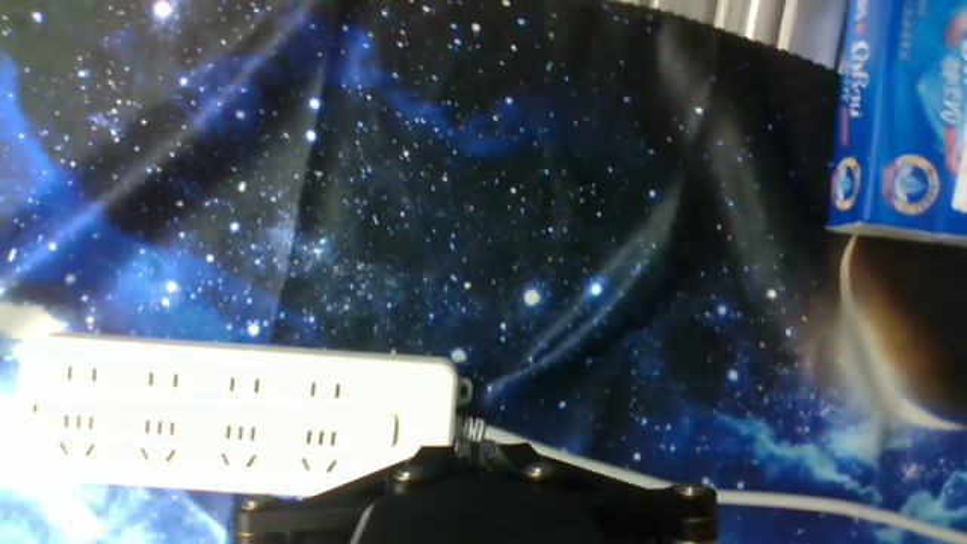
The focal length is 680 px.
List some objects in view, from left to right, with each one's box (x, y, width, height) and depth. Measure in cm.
- white power strip: [0, 334, 461, 163]; 35.6 cm
- blue tissue package: [828, 0, 139, 243]; 36.2 cm

